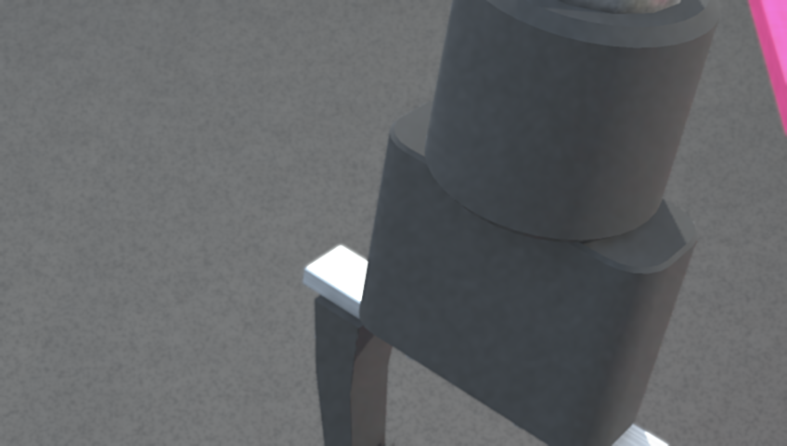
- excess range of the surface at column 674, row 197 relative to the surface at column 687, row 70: 199 centimeters
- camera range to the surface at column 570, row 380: 33 centimeters
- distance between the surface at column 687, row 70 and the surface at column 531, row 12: 4 centimeters
